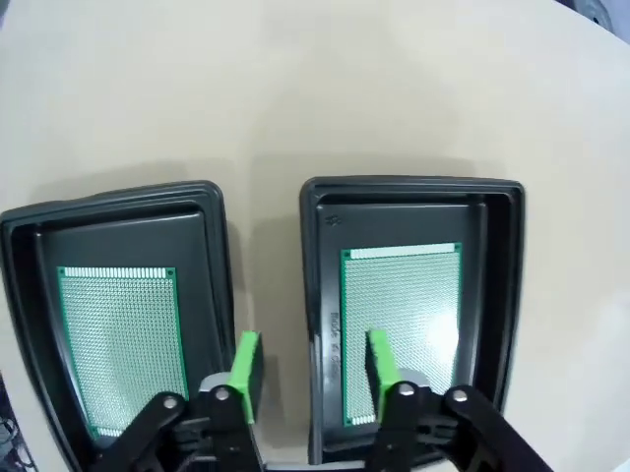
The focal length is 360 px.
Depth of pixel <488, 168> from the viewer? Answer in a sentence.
The distance from the camera to pixel <488, 168> is 21.8 centimeters.
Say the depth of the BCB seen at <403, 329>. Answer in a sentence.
The BCB seen at <403, 329> lies at roughly 21.4 centimeters from the camera.
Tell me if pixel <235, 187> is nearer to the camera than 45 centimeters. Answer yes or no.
Yes
